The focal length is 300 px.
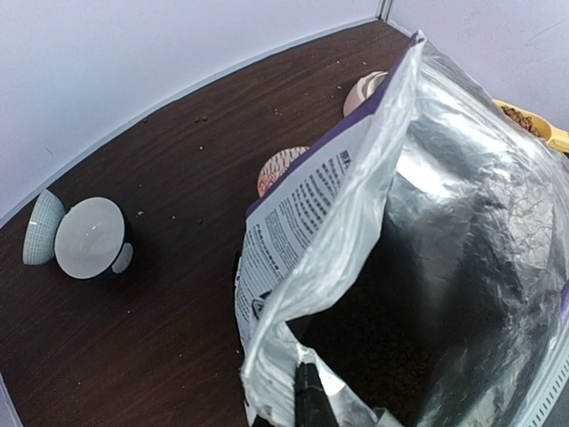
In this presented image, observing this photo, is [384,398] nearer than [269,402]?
No

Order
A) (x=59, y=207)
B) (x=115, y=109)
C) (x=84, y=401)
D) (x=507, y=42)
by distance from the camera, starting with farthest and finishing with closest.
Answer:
(x=507, y=42)
(x=115, y=109)
(x=59, y=207)
(x=84, y=401)

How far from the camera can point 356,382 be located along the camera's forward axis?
312 millimetres

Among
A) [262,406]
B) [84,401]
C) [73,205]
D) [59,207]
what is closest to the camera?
[262,406]

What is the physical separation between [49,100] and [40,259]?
246 mm

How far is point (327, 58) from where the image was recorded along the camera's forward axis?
1.854 ft

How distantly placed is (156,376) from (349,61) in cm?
65.4

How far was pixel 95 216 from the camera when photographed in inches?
12.78

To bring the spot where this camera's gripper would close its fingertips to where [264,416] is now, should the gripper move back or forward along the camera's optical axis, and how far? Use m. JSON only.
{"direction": "back", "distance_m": 0.031}

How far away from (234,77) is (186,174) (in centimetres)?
23.4

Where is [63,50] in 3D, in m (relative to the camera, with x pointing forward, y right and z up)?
(0.297, -0.333, 0.251)

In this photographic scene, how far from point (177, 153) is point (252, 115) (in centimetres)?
14.2

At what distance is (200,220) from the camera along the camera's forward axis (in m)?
0.40

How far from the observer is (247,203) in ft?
1.35

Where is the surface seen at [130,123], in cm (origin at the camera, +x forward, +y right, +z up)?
(47.1, -29.6, 18.1)

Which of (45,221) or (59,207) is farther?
(59,207)

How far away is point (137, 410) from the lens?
0.940 ft

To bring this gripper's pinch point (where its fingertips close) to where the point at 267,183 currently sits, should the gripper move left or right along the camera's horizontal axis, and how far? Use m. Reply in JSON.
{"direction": "left", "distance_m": 0.033}

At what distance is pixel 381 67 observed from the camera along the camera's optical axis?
0.56 m

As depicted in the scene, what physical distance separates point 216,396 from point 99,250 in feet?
0.73

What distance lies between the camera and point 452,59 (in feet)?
2.08

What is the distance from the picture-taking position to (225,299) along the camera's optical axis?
0.35 m

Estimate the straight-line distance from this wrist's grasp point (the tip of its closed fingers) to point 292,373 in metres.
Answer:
0.01

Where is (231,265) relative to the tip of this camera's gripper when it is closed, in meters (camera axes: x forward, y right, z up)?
(0.280, -0.079, -0.001)

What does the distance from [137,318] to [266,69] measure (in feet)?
1.61

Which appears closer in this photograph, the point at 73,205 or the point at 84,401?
the point at 84,401

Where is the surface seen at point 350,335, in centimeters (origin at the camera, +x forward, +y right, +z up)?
(33.8, 7.0, -13.5)
